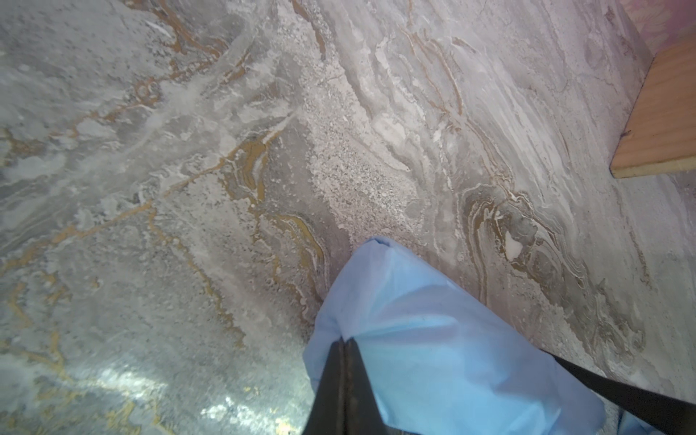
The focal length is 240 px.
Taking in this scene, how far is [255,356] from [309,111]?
12.0 cm

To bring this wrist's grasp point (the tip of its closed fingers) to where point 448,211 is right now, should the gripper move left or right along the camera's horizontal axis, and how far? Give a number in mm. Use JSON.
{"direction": "right", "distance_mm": 70}

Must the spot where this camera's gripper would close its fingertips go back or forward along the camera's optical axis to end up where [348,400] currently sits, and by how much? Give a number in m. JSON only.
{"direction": "back", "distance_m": 0.029}

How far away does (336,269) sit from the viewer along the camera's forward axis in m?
0.133

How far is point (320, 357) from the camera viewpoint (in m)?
0.097

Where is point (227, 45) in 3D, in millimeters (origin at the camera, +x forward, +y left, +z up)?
(120, 58, 77)

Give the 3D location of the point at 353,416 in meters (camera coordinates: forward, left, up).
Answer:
(0.061, -0.002, -0.048)

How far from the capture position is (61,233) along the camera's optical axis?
9.4cm

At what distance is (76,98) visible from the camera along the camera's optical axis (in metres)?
0.098

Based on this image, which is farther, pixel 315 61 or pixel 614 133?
pixel 614 133

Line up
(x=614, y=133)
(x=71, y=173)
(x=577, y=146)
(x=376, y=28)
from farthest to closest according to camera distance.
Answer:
(x=614, y=133) → (x=577, y=146) → (x=376, y=28) → (x=71, y=173)

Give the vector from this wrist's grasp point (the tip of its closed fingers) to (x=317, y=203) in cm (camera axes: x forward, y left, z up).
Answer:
(3.7, 1.5, 5.5)

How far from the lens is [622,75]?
0.880 feet

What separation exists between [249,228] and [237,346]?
0.171 ft

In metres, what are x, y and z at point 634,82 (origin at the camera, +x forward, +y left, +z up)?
(0.277, -0.328, 0.139)

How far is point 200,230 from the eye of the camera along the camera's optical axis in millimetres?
111

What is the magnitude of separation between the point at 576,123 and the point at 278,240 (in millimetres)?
290

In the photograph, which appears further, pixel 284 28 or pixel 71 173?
pixel 284 28

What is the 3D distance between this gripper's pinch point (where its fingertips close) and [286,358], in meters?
0.044

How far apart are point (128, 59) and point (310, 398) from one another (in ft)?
0.559

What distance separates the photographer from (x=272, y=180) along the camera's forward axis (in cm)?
12.4

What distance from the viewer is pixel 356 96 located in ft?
0.476

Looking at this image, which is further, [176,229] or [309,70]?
[309,70]

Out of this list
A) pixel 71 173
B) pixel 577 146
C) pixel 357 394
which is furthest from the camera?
pixel 577 146

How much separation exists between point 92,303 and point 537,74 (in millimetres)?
325

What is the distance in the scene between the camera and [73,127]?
9.7 centimetres

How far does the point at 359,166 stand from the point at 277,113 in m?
0.052
